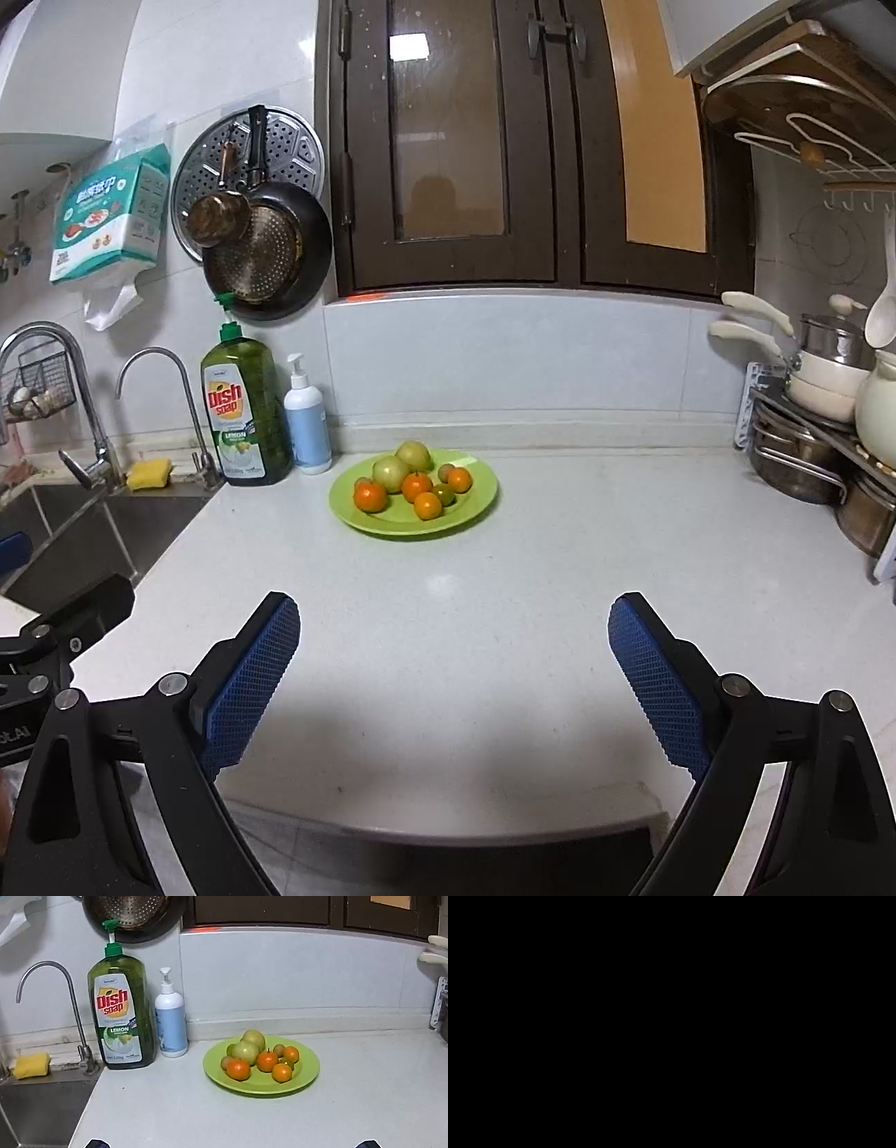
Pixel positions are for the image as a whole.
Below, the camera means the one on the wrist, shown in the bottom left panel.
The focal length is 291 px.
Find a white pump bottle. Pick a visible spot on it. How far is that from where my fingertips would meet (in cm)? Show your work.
Where the fingertips would meet: at (232, 1135), depth: about 13.1 cm
White pump bottle: at (170, 1023), depth: about 56.8 cm
Ahead = object depth - fingertip depth = 56.8 - 13.1 = 43.7 cm
Right of the fingertips: about -12.3 cm
Down from the fingertips: about -10.8 cm
Distance = sqrt(ahead^2 + right^2 + down^2) = sqrt(43.7^2 + (-12.3)^2 + (-10.8)^2) = 46.7 cm
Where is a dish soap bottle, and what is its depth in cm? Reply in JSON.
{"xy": [120, 1018], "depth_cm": 51.3}
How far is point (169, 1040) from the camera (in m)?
0.588
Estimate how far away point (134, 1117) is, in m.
0.437
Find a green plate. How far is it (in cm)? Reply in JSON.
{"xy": [303, 1077], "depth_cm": 50.6}
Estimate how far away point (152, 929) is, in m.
0.539
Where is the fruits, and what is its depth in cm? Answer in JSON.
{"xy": [260, 1056], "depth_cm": 53.6}
